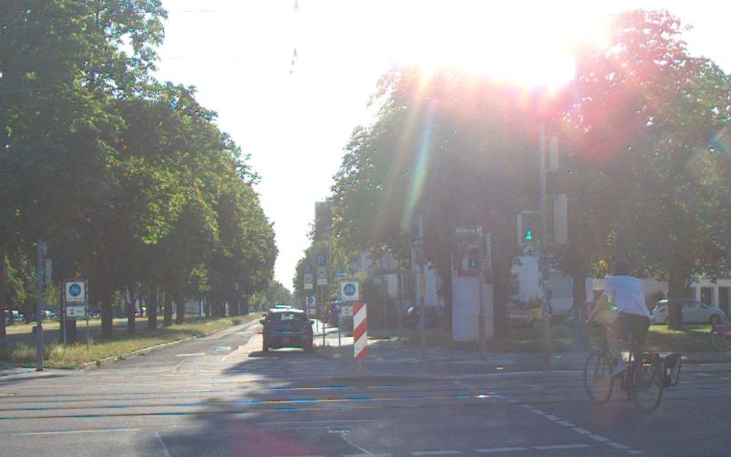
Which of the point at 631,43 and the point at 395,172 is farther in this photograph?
the point at 395,172

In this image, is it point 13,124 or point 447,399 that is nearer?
point 447,399

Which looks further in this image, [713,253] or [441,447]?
[713,253]

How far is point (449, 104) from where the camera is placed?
42.6 m

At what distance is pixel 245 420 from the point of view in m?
14.8

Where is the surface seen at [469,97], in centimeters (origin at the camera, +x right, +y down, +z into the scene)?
(316, -379, 3772)

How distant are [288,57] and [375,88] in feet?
80.2

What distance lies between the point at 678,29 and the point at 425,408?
2092 centimetres

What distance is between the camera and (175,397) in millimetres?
19106

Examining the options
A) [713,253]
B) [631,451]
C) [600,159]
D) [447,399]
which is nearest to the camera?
[631,451]

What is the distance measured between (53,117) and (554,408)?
25.8 metres

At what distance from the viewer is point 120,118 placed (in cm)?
4378

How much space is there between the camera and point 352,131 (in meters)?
56.8

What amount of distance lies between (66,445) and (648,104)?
71.6 feet

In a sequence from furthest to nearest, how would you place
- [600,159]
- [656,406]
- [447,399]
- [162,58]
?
[162,58] → [600,159] → [447,399] → [656,406]

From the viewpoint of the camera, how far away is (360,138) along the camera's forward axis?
56.5m

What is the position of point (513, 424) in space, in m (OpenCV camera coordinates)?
(1.73, 2.18, 14.23)

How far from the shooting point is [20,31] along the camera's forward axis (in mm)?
35492

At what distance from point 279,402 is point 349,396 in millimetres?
1189

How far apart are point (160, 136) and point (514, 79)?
18782 millimetres

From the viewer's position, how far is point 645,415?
49.5 feet

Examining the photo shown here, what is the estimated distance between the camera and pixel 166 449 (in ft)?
41.5

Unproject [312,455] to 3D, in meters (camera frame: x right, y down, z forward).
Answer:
(-0.52, 2.11, 11.84)
